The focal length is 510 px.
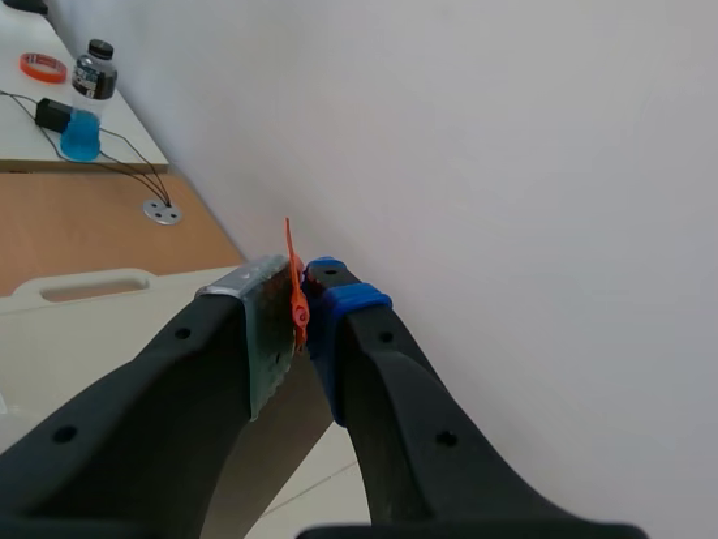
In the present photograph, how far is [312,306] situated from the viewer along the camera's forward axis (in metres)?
0.119

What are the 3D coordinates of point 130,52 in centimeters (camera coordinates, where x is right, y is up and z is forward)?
(-52.4, 49.7, 114.5)

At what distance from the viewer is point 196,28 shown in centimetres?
98.1

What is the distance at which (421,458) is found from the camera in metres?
0.062

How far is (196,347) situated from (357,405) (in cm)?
3.1

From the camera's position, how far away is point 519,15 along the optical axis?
595 mm

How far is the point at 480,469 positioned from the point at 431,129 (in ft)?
2.211

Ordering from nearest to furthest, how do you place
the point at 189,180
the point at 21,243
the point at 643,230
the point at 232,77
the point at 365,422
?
the point at 365,422 → the point at 643,230 → the point at 21,243 → the point at 232,77 → the point at 189,180

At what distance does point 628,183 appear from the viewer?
0.554 meters

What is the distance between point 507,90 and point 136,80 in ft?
2.945

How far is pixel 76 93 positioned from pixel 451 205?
695mm

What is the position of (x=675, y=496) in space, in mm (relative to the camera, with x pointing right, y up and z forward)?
(355, -255, 574)

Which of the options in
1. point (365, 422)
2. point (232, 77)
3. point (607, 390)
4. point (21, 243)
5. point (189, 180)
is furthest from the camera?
point (189, 180)

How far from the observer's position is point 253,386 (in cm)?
11.0

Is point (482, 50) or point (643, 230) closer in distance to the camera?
point (643, 230)

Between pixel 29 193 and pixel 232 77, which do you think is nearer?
pixel 29 193

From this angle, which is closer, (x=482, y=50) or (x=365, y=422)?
(x=365, y=422)

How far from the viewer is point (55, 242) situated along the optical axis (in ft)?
2.680

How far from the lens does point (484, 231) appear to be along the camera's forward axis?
671 millimetres

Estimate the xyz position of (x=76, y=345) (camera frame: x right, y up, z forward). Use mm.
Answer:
(-252, -67, 447)

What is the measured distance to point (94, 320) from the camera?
0.473 m

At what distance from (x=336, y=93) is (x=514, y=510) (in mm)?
794

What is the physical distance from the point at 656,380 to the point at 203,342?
1.999 ft
